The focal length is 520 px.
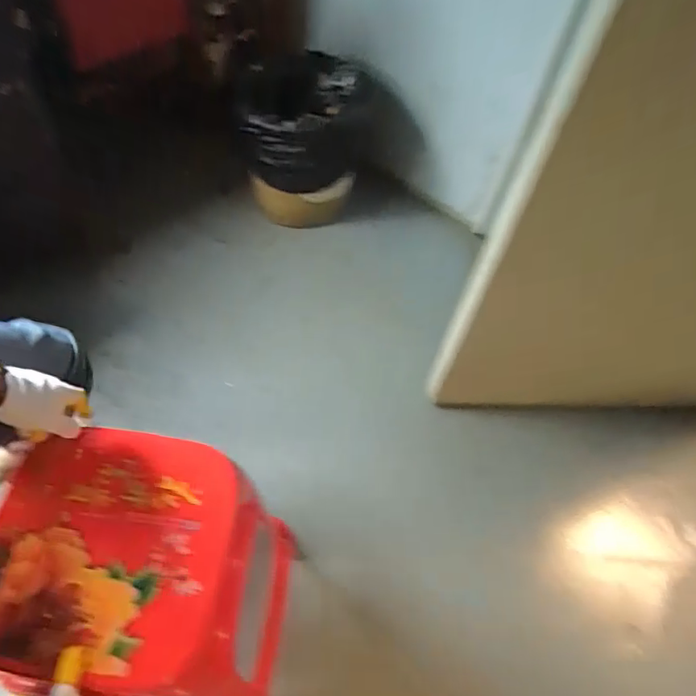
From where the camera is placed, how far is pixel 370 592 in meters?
1.052

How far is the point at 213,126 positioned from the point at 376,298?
65.2cm

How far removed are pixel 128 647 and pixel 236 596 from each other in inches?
7.39

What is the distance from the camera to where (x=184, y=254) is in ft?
4.717

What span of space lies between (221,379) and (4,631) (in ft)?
2.689

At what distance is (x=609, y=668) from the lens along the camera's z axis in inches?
39.14

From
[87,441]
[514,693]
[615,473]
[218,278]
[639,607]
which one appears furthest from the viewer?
[218,278]

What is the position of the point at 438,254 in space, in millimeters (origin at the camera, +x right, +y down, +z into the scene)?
(269, -288, 1662)

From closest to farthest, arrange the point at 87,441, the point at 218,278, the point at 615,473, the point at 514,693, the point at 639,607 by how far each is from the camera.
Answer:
the point at 87,441 < the point at 514,693 < the point at 639,607 < the point at 615,473 < the point at 218,278

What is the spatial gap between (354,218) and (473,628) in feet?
3.761

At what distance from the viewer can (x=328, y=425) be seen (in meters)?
1.263

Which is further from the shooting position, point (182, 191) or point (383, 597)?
point (182, 191)

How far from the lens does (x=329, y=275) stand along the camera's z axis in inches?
62.95

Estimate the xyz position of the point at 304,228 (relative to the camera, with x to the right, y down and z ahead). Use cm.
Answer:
(-14.1, -36.0, 158.1)

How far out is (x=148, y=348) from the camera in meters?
1.290

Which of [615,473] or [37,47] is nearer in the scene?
[37,47]

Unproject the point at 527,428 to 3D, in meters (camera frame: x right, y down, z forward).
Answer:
(0.429, 0.200, 1.315)

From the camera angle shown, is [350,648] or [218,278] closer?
[350,648]

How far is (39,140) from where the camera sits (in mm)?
1131

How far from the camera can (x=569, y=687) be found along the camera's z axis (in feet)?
3.167

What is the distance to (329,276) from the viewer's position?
1.598m

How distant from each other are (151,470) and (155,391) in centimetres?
62.9

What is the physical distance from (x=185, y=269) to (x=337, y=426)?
2.052 ft
